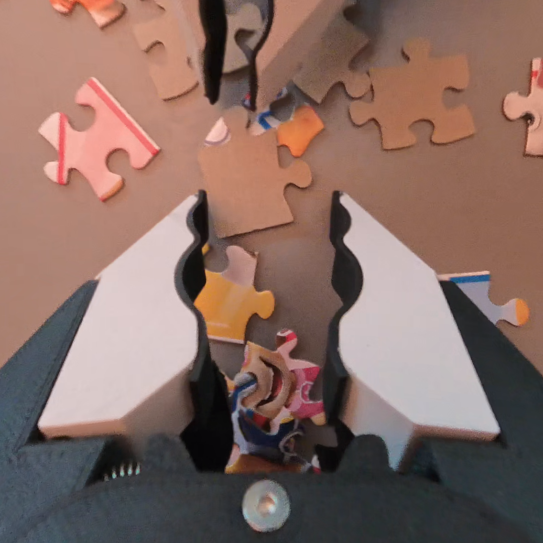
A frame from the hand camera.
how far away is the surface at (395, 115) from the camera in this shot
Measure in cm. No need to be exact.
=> 15 cm
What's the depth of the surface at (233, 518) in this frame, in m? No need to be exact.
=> 0.05 m
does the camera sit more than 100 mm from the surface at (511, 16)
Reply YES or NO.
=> YES
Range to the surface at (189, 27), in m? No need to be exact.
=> 0.12 m
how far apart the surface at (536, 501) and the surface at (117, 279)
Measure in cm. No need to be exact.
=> 9 cm
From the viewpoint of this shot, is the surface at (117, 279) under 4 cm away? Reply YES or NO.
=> NO
